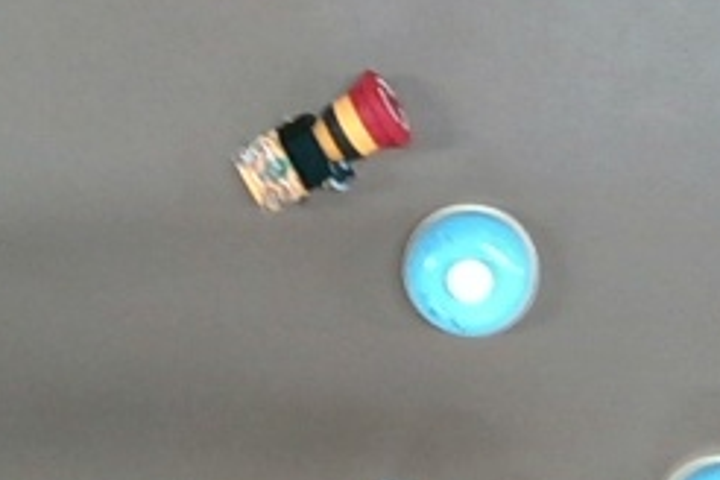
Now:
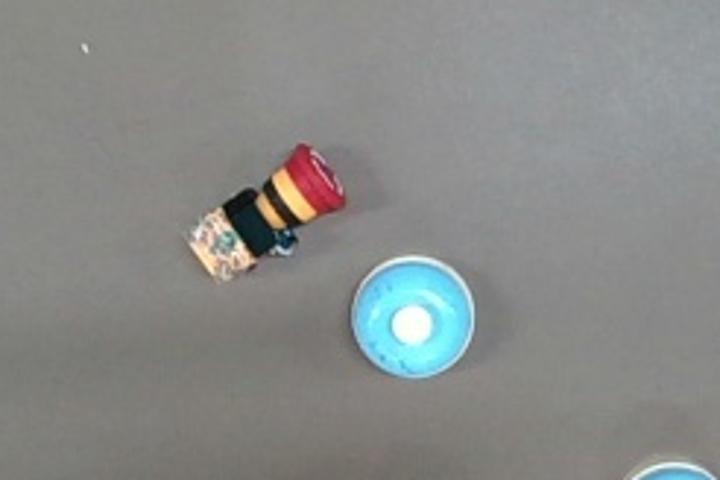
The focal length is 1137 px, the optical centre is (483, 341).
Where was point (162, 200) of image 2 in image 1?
[213, 116]
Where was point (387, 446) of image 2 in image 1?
[427, 404]
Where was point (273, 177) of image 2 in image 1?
[334, 103]
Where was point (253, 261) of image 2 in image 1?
[304, 193]
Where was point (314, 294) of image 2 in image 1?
[366, 233]
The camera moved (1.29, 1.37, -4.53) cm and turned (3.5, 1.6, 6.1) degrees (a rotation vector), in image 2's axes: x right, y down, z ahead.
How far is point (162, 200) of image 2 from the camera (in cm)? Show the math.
In image 1: (213, 116)
Lens distortion: small
Without the rotation = (213, 116) rotated by (-3.5, -1.6, -6.1) degrees = (163, 217)
Disparity in y = 217 - 200 = 17 px
Pixels from centre = 217 - 341 = -124 px
Depth = (focal length × move down - pixels from centre × move ahead) / disparity = (1137 × 1.37 - (-124) × (-4.53)) / 17 = (1557.69 - 561.72) / 17 = 995.97 / 17 = 58.6 cm
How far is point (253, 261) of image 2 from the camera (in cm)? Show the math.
In image 1: (304, 193)
Lens distortion: small
Without the rotation = (304, 193) rotated by (-3.5, -1.6, -6.1) degrees = (261, 284)
Disparity in y = 284 - 261 = 23 px
Pixels from centre = 284 - 341 = -57 px
Depth = (focal length × move down - pixels from centre × move ahead) / disparity = (1137 × 1.37 - (-57) × (-4.53)) / 23 = (1557.69 - 258.21) / 23 = 1299.48 / 23 = 56.5 cm
